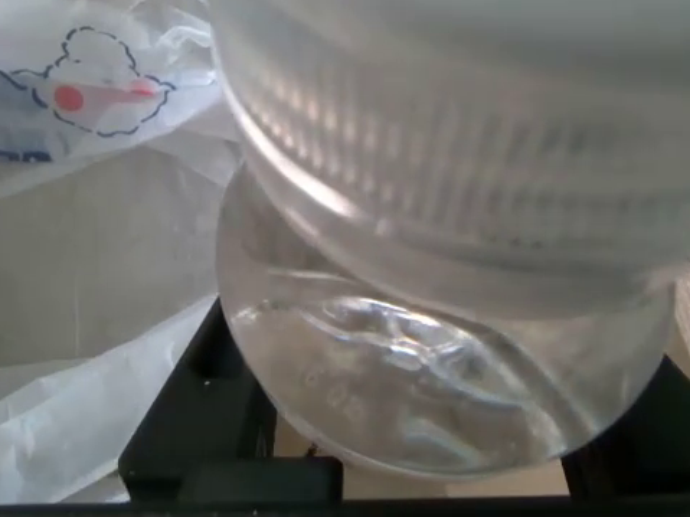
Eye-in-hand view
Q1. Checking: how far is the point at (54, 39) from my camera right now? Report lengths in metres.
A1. 0.242 metres

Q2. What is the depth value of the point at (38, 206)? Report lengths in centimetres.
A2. 24.4 centimetres

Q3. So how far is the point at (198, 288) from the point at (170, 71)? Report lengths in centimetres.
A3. 12.8 centimetres

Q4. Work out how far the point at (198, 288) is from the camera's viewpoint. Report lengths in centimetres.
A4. 27.5 centimetres

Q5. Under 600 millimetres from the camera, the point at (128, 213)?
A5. yes

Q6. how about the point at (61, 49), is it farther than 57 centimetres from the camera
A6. no

